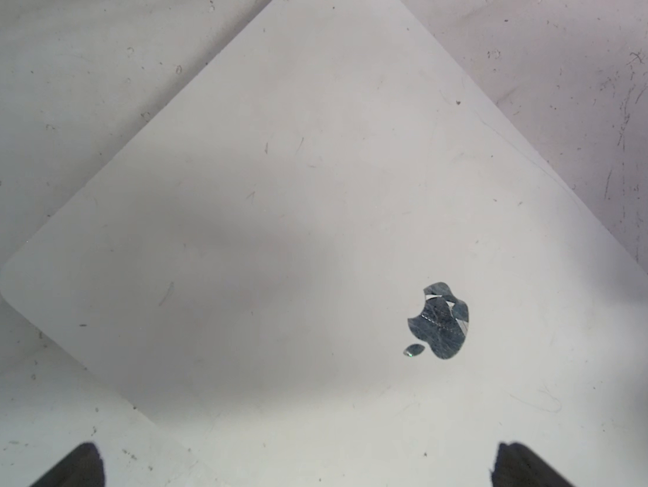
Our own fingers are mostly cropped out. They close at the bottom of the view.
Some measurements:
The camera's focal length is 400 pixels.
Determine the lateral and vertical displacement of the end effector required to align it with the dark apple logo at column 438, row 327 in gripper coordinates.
62 mm right, then 28 mm down.
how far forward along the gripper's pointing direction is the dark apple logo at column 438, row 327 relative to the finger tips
86 mm.
